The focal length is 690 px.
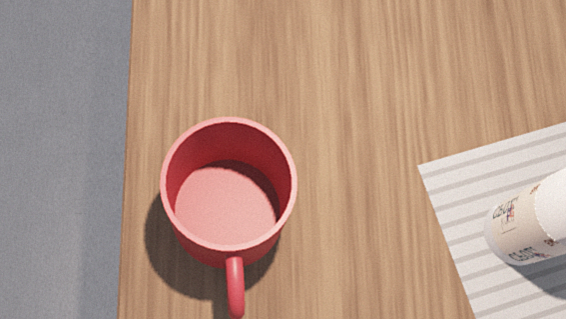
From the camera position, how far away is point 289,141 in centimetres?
50.7

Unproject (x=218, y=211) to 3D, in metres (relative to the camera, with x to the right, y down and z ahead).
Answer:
(-0.046, 0.036, 0.484)

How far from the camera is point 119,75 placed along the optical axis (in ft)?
4.394

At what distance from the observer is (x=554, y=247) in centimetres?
42.5

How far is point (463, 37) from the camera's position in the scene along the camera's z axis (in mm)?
542

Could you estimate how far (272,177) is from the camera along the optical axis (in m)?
0.482

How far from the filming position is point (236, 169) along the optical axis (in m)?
0.493

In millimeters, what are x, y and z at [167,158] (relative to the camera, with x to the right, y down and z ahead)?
(-68, -1, 403)

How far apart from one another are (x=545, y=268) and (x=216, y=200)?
0.783 ft

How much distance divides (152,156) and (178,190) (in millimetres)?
36

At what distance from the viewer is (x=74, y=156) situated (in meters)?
1.289

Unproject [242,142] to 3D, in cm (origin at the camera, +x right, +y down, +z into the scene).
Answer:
(-2.7, -1.1, 45.1)

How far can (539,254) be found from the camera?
0.449 meters

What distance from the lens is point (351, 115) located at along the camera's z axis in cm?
51.6
